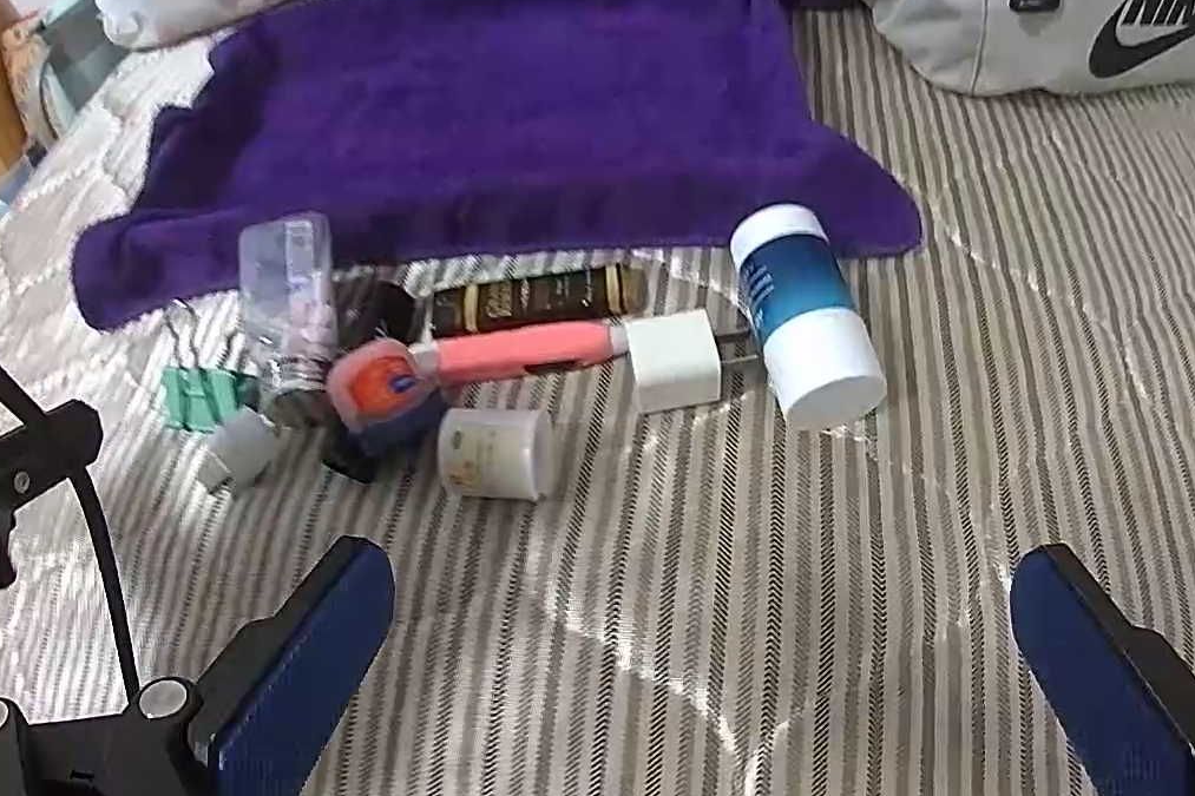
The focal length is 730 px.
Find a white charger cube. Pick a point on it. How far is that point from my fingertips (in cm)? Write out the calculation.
Where the fingertips would meet: pixel (710, 537), depth ≈ 12.9 cm
White charger cube: pixel (675, 361), depth ≈ 23.4 cm
Ahead = object depth - fingertip depth = 23.4 - 12.9 = 10.5 cm
Right of the fingertips ≈ -1.0 cm
Down from the fingertips ≈ -2.9 cm
Distance = √(ahead² + right² + down²) = √(10.5² + (-1.0)² + (-2.9)²) = 10.9 cm
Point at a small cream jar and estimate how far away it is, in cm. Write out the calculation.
Pixel: (496, 452)
Edges: (497, 499), (499, 410)
Apparent size = √((499 - 497)² + (499 - 410)²) = 89 px
Physical size ≈ 2.8 cm
Distance from the camera = focal length × physical size / apparent size = 730 × 2.8 / 89 = 23.0 cm
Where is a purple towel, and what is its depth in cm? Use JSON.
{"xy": [501, 113], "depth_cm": 34.5}
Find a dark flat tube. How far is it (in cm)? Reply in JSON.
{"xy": [539, 298], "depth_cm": 26.7}
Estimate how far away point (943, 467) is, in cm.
23.5
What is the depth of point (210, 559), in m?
0.209
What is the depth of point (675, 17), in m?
0.392
